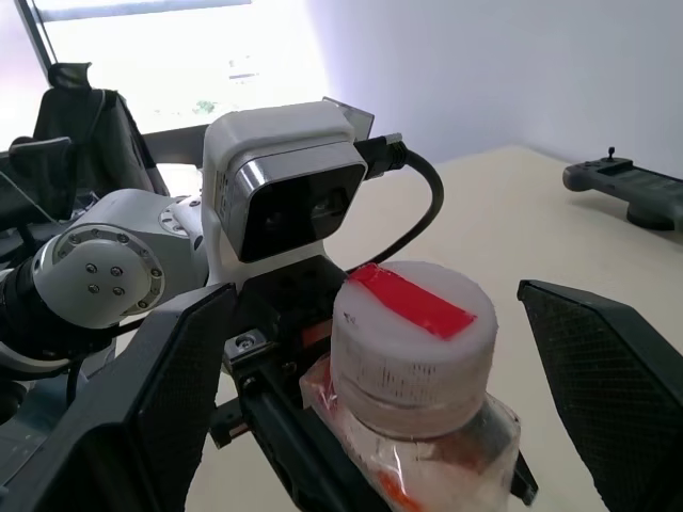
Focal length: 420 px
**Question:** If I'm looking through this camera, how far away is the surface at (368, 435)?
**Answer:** From the viewpoint of this photo, the surface at (368, 435) is 99 mm away.

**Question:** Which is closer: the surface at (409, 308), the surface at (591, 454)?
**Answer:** The nearer to the camera, of the surface at (409, 308) and the surface at (591, 454), is the surface at (591, 454).

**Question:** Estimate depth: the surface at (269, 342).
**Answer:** Relative to the camera, the surface at (269, 342) sits at a depth of 143 mm.

